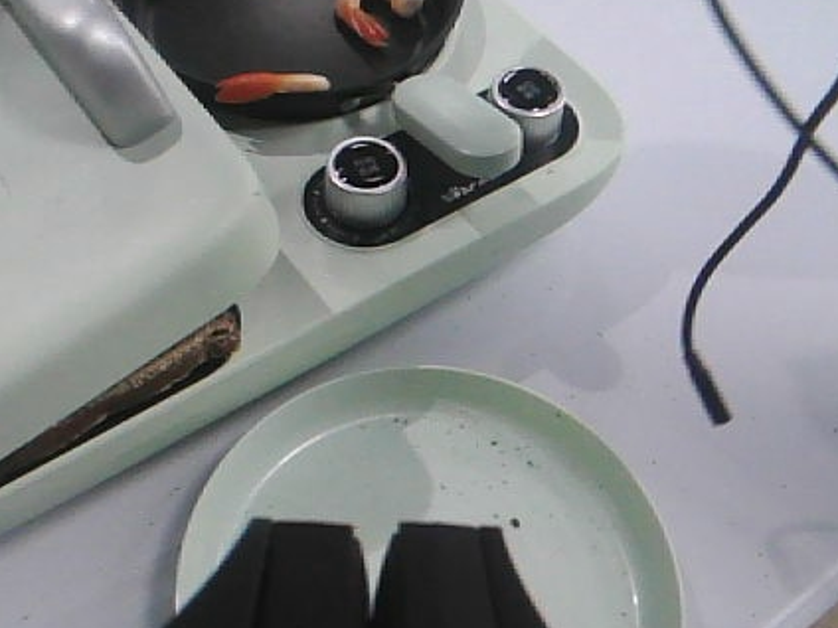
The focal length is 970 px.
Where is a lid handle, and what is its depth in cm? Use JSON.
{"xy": [62, 10], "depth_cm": 30.0}
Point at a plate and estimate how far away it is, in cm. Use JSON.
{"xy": [372, 451], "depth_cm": 40.3}
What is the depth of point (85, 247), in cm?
30.6
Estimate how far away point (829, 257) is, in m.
0.472
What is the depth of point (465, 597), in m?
0.093
